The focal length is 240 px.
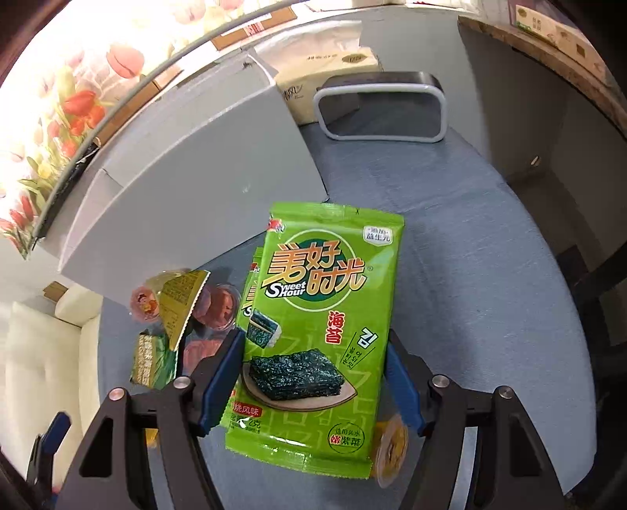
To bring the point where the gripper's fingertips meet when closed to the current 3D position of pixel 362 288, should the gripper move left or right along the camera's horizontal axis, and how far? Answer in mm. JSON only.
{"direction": "right", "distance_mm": 24}

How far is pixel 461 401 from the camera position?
2.38 inches

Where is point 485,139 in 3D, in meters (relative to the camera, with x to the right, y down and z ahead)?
(0.555, -0.411, 0.520)

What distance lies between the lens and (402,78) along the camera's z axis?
163 millimetres

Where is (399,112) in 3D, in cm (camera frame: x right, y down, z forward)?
(8.8, -15.5, 18.6)

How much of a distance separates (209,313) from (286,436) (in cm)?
12.1

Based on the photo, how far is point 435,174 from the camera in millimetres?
188

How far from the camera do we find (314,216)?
0.129 meters

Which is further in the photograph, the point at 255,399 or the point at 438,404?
the point at 255,399

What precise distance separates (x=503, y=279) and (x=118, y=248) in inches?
12.62

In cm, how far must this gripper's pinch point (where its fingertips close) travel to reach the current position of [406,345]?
6.6

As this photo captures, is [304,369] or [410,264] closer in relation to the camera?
[304,369]

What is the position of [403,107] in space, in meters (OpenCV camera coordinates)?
(0.090, -0.156, 0.180)

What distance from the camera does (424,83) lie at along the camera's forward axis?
0.493 feet

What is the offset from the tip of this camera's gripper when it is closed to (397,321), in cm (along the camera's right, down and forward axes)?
(5.9, -0.3, 2.3)

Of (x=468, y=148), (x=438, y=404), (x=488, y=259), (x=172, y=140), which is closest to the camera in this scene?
(x=438, y=404)

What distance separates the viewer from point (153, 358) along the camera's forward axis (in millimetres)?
189

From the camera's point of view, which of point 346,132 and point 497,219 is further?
point 346,132

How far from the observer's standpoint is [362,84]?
6.84 inches

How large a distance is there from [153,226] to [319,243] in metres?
0.144

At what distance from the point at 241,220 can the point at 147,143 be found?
0.238 metres

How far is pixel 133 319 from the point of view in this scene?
24.4cm

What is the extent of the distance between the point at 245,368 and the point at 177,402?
0.048m

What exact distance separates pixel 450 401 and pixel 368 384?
1.68 inches

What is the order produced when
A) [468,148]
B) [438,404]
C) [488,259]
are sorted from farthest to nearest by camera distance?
[468,148] → [488,259] → [438,404]

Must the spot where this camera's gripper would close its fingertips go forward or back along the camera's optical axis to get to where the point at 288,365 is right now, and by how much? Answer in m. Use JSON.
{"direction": "back", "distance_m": 0.024}

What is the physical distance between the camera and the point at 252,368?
0.107 m
